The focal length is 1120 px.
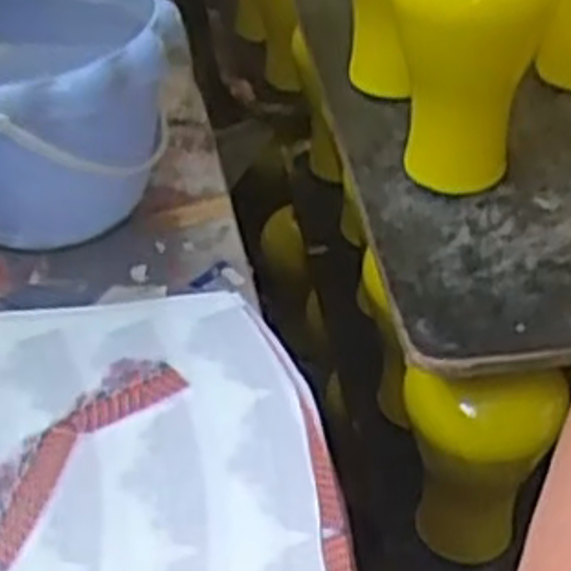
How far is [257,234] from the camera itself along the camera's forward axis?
52.40 inches

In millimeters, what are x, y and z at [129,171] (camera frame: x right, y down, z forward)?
(-79, -57, 569)

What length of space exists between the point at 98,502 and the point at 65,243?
7.46 inches

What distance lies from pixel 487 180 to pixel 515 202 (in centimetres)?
5.8

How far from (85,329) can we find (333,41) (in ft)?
1.292

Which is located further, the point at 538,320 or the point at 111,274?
the point at 538,320

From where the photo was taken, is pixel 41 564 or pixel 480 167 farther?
pixel 480 167

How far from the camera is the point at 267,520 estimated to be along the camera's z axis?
0.461m

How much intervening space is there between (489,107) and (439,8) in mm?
98

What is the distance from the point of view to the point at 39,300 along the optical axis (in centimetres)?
58.5

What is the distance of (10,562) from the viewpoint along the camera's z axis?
450 millimetres

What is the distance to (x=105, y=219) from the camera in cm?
59.7

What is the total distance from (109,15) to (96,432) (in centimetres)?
23.9

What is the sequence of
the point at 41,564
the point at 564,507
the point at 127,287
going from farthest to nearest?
the point at 127,287
the point at 41,564
the point at 564,507

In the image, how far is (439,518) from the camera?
0.805 metres

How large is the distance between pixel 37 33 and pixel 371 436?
508 mm

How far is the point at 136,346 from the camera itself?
0.544 metres

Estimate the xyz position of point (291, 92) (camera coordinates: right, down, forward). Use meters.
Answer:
(0.007, -0.243, 1.425)

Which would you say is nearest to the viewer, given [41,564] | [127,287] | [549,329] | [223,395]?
[41,564]

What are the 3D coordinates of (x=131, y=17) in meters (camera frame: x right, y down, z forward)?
(-0.082, -0.142, 0.598)

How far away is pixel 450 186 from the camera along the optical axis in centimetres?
80.2

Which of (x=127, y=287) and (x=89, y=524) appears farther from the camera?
(x=127, y=287)

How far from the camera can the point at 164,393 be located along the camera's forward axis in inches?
20.52
